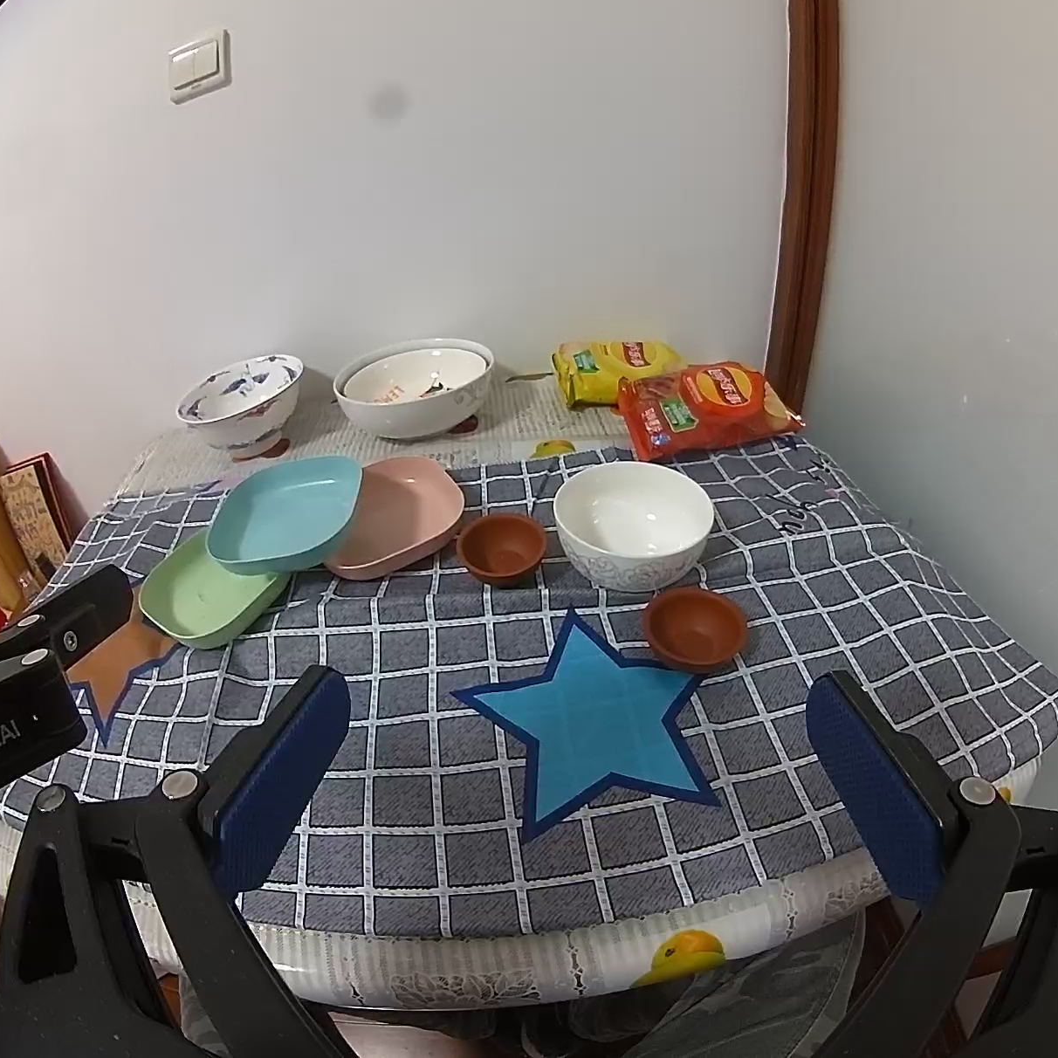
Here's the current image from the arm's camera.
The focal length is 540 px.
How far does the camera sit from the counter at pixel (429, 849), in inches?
10.2 in

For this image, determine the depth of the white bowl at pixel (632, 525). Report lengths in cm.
45.4 cm

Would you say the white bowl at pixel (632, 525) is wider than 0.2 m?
No

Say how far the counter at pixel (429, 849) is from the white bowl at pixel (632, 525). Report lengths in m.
0.299 m

